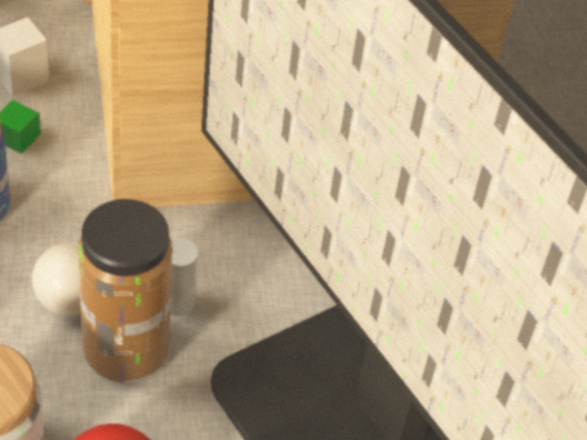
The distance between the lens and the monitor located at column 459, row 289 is 89 cm.
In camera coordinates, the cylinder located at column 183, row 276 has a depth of 112 cm.
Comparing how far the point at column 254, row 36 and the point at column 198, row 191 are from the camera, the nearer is the point at column 254, row 36.
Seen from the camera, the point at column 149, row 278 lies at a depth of 102 cm.
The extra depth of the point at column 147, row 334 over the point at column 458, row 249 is 20 cm.
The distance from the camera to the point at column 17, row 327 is 114 cm.
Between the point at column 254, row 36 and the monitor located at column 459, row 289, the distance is 24 cm.
